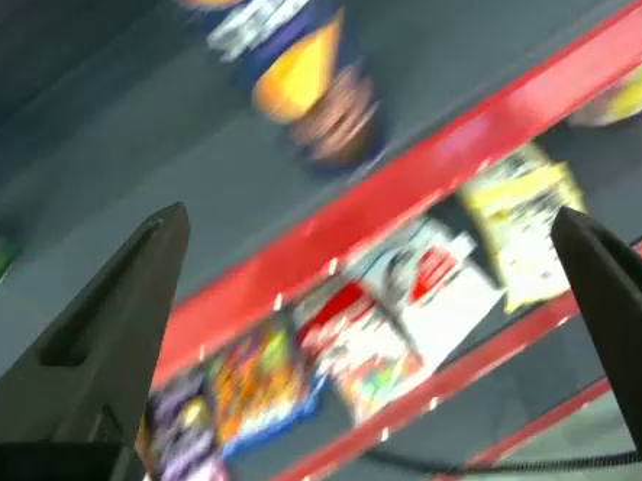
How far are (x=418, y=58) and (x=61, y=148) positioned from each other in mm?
395

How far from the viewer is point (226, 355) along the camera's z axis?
0.752 meters

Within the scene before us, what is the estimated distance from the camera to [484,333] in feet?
2.076

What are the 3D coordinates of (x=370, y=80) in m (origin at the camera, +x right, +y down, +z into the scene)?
(0.037, -0.117, 0.349)

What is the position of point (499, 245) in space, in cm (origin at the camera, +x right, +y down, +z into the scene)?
(25.1, 0.8, 65.9)

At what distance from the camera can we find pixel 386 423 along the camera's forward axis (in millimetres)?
652

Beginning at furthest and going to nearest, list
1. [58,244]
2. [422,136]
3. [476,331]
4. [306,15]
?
1. [476,331]
2. [58,244]
3. [422,136]
4. [306,15]

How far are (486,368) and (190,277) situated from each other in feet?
1.567

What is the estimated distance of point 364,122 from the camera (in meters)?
0.278

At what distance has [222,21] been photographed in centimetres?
21.6

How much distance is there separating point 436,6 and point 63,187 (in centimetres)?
38.5

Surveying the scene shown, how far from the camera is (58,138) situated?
0.525 m

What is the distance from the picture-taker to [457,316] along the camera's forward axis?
2.107 ft

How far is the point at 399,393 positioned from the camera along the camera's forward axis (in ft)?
2.105

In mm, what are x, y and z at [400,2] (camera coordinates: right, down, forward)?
(65, -192, 381)

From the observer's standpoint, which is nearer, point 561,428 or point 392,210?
point 392,210

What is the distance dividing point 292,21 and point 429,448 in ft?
3.090

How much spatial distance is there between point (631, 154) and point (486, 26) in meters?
0.477

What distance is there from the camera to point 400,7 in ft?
1.238

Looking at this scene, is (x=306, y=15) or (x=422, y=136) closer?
(x=306, y=15)

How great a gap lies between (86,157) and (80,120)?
0.201 feet

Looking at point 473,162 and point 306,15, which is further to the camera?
point 473,162

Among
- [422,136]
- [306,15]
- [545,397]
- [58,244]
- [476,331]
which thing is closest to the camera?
[306,15]
